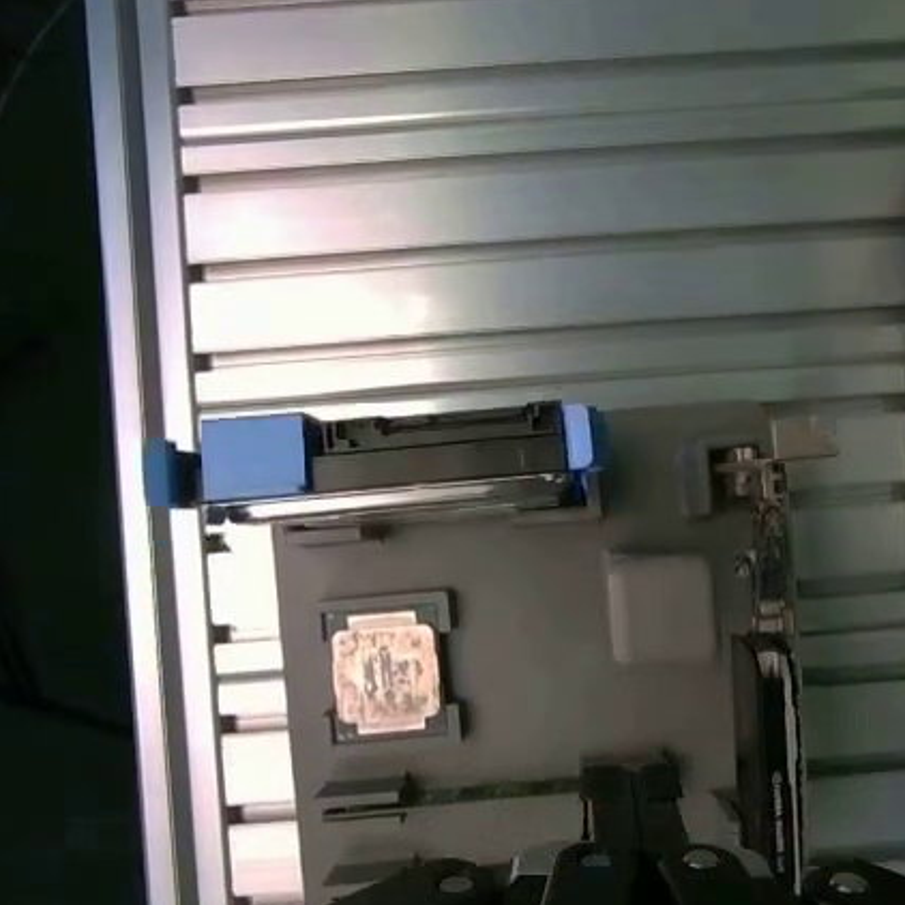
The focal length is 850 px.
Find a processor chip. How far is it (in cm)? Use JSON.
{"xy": [387, 668], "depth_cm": 34.9}
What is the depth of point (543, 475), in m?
0.218
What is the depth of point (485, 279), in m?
0.374
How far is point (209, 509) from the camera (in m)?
0.230
